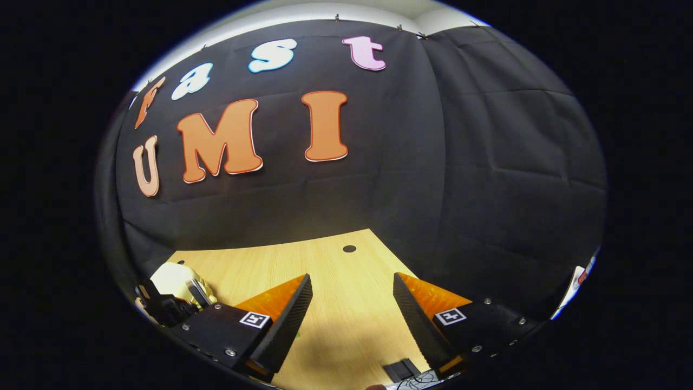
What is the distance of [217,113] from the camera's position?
407mm

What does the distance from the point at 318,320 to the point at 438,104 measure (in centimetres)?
99.4

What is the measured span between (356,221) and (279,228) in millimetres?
342

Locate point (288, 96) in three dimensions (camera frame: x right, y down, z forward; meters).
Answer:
(-0.207, -0.414, 0.482)

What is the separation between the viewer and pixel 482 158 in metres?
0.497

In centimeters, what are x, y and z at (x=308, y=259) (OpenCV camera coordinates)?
(-14.7, 25.1, 60.6)

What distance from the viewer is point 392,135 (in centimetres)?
65.7

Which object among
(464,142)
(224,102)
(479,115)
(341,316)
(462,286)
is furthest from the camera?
(462,286)

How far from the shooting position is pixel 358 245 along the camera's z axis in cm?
68.3

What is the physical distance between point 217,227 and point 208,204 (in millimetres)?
129

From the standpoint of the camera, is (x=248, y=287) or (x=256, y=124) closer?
(x=248, y=287)

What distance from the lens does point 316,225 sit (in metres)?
0.723

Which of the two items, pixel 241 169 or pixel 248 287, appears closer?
pixel 248 287

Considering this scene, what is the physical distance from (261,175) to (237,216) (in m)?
0.225

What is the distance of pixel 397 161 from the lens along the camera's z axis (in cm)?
69.7

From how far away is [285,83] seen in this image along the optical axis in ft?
1.493

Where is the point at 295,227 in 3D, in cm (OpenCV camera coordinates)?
(-21.7, 13.1, 69.8)

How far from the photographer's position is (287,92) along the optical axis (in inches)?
18.66

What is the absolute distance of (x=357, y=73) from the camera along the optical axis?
514 mm

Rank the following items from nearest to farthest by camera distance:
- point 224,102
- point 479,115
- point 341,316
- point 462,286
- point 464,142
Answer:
point 341,316 → point 224,102 → point 479,115 → point 464,142 → point 462,286

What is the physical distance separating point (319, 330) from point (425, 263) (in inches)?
29.91

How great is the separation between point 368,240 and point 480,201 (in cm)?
51.0

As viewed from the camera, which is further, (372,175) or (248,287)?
(372,175)
